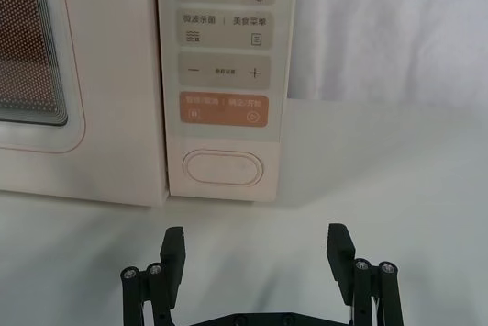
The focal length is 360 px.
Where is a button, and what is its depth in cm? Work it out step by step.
Pixel: (227, 168)
Edge pixels: (183, 165), (262, 170)
Apparent span = sqrt((262 - 183)^2 + (170 - 165)^2) = 79 px
Physical span: about 5.7 cm
Depth = focal length * physical span / apparent span = 360 * 5.7 / 79 = 26.0 cm
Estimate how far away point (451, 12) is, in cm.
50.6
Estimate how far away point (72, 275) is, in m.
0.22
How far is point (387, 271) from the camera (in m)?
0.14
